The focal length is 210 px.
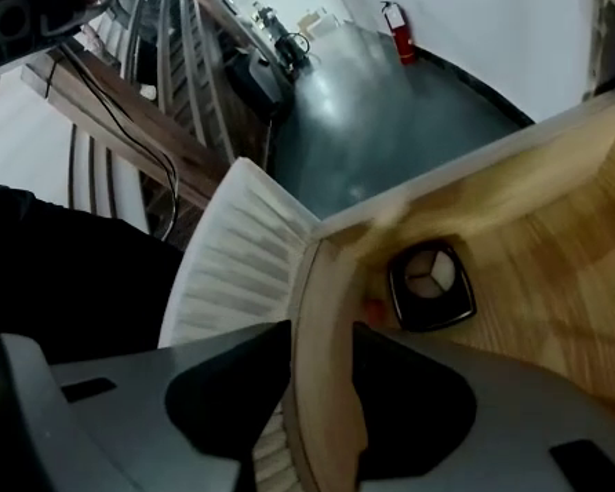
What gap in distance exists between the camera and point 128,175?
1512 millimetres

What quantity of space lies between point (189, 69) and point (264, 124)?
752 mm

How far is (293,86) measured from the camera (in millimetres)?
1988

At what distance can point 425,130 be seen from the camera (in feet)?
2.753

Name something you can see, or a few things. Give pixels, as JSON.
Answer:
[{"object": "dark square makeup compact", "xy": [432, 285]}, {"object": "open wooden drawer", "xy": [596, 236]}]

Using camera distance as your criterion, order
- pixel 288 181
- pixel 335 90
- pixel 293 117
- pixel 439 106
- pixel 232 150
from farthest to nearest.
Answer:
pixel 293 117 → pixel 335 90 → pixel 288 181 → pixel 232 150 → pixel 439 106

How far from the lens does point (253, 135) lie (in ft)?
4.423

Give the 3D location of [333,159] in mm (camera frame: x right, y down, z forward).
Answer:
(145, -502, 1134)

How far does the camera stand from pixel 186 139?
0.663m

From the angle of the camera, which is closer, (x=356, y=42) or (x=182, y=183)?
(x=182, y=183)

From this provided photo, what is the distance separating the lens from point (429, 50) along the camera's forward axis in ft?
2.784

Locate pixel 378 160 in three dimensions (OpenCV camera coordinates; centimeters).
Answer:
(35.2, -42.3, 94.6)

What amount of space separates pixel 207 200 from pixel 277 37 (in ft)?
10.656

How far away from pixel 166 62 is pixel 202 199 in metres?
0.734

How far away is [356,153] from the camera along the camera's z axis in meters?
1.050

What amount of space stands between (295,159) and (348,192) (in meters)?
0.565

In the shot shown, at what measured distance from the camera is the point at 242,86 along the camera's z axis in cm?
135.6

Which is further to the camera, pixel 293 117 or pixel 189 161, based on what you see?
pixel 293 117
